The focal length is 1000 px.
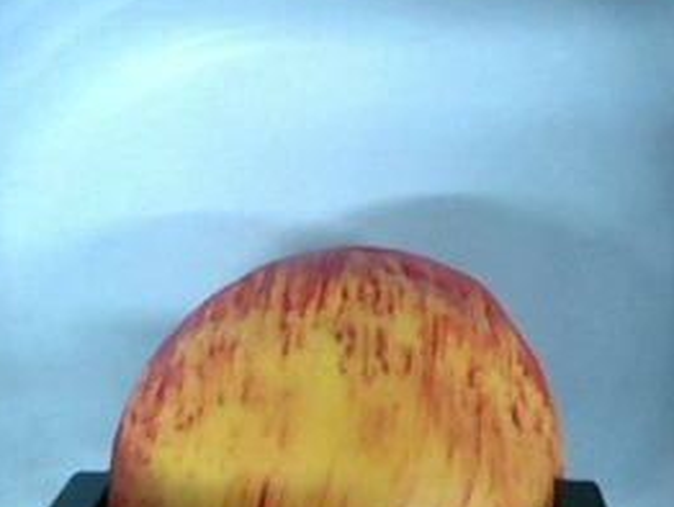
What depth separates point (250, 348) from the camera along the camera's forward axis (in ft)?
0.45

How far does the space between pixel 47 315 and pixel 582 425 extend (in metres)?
0.11

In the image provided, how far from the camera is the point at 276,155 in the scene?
19.0cm

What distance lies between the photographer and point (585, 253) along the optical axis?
19.3cm

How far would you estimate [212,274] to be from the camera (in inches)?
7.81

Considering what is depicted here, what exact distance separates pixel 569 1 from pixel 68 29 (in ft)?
0.29

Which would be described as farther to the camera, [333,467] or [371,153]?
[371,153]

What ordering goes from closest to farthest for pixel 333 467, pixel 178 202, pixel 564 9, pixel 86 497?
1. pixel 333 467
2. pixel 86 497
3. pixel 564 9
4. pixel 178 202

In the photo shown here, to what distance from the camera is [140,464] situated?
0.454ft

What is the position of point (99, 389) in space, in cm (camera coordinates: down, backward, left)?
(2.7, -20.8, 4.8)

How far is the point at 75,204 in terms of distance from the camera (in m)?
0.19

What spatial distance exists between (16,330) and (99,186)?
0.115ft

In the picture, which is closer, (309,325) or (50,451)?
(309,325)

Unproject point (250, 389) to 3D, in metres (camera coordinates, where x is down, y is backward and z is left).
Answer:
(0.018, -0.135, 0.011)

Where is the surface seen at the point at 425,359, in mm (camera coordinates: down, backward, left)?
(14, -138, -12)

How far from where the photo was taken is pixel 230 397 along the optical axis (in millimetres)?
135

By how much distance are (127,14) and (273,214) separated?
46 mm

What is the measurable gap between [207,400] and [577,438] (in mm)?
99

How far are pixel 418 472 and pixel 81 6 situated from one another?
0.336ft

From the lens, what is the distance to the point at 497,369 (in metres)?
0.14

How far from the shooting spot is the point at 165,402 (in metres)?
0.14

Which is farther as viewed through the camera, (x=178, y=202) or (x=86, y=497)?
(x=178, y=202)

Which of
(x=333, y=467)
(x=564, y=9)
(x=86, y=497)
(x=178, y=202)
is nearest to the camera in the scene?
(x=333, y=467)
